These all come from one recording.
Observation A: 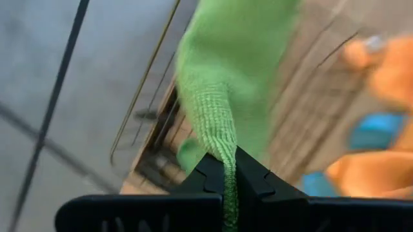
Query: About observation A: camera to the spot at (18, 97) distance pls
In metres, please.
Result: That's 1.56m.
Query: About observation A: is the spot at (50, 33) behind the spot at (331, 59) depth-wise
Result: yes
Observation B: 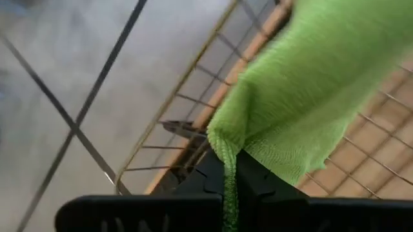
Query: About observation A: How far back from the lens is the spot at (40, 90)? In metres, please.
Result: I'd say 1.50m.
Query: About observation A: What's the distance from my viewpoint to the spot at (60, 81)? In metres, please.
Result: Close to 1.45m.
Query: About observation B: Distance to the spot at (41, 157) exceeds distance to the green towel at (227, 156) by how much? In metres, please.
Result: 1.65m, approximately.
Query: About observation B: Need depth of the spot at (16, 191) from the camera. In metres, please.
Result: Its depth is about 1.86m.
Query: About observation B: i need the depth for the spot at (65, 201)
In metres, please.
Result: Looks like 1.58m.
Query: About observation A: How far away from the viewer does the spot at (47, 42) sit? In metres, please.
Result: Somewhere near 1.46m.
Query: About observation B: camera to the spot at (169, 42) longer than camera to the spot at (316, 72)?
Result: yes
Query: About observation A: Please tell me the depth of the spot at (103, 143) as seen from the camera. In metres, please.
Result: Approximately 1.39m.
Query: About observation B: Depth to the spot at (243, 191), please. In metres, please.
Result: 0.07m or so.
